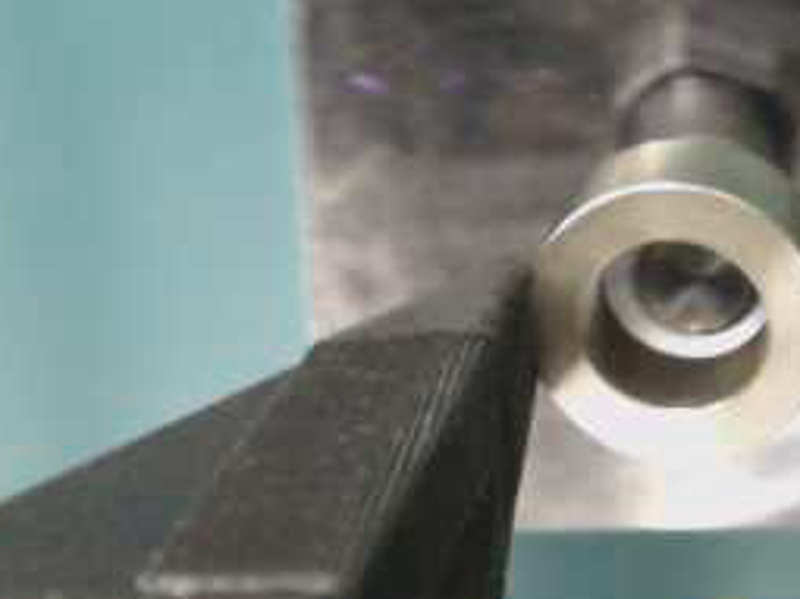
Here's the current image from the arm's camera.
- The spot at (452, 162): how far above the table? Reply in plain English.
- Its height is 2.5 cm.
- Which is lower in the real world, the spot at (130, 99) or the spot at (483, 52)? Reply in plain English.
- The spot at (130, 99) is lower.
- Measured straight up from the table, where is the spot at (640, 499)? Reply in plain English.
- Its height is 2.5 cm.
